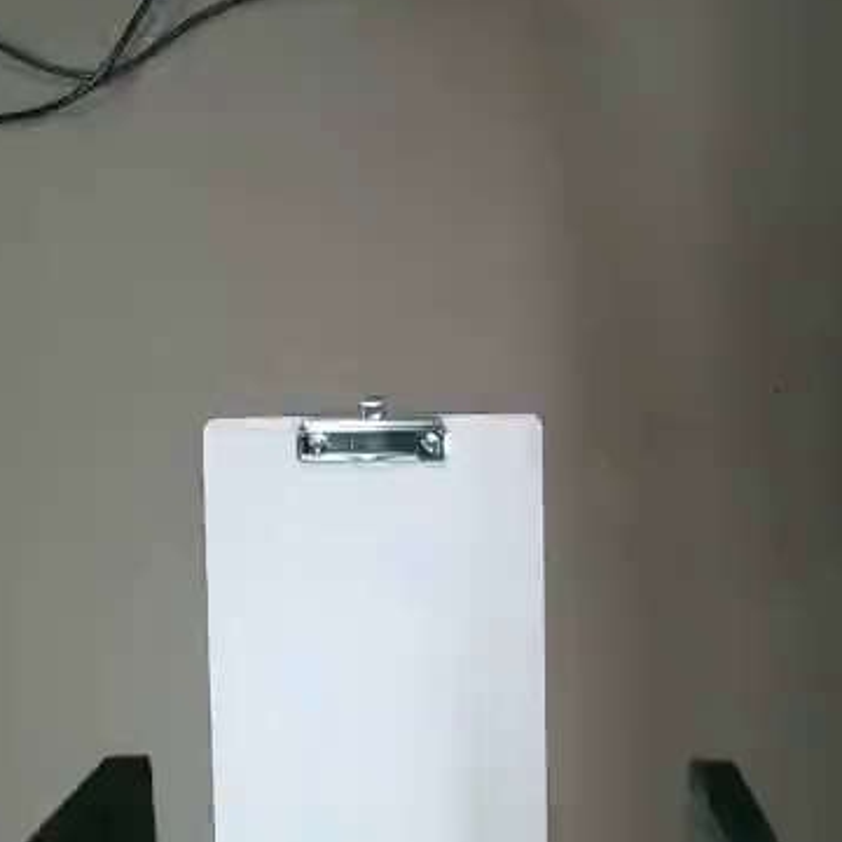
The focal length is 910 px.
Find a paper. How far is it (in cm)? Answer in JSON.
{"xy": [375, 642], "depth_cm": 60.3}
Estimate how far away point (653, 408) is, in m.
0.60
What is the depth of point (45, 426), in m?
0.60
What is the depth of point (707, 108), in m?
0.60
